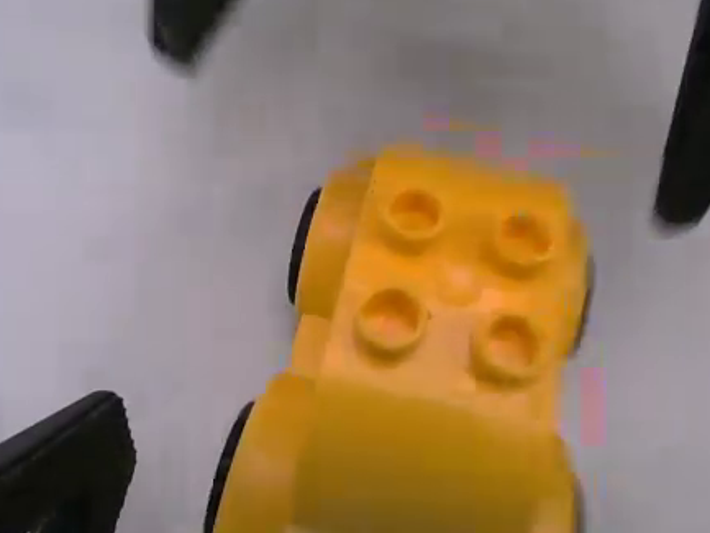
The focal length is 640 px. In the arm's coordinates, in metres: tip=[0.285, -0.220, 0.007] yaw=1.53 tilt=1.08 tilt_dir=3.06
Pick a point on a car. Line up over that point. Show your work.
Car: pixel (425, 414)
Spot straight below the gripper: (440, 422)
Gap right in the image ≈ -0.003 m
Gap up in the image ≈ -0.002 m
Image right, in the arm's axes = (cos(yaw), sin(yaw)) = (cos(1.53), sin(1.53)) = (0.041, 0.999)
Image up, in the arm's axes = (-sin(yaw), cos(yaw)) = (-0.999, 0.041)
Move = gap right × image right + gap up × image up = -0.003 × (0.041, 0.999) + (-0.002) × (-0.999, 0.041) = (0.002, -0.003) m
Target = tip + move = (0.285, -0.220) + (0.002, -0.003) = (0.287, -0.223) m
Length of the move = √(0.002² + (-0.003)²) = 0.004 m
Lined up before the move (within 0.02 m)? 0.004 < 0.02, so yes
